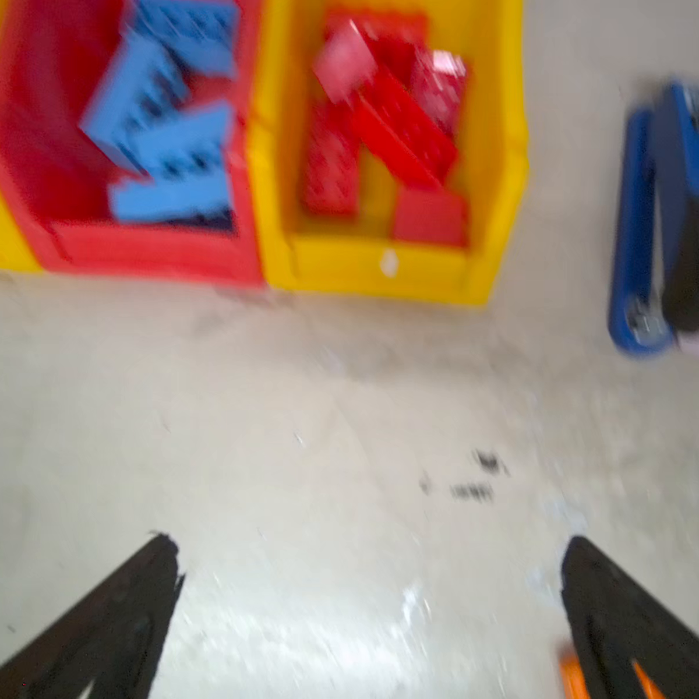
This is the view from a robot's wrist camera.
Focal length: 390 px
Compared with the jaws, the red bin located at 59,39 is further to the left in the image.
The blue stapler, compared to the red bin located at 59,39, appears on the right side in the image.
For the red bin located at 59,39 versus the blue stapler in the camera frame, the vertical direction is up.
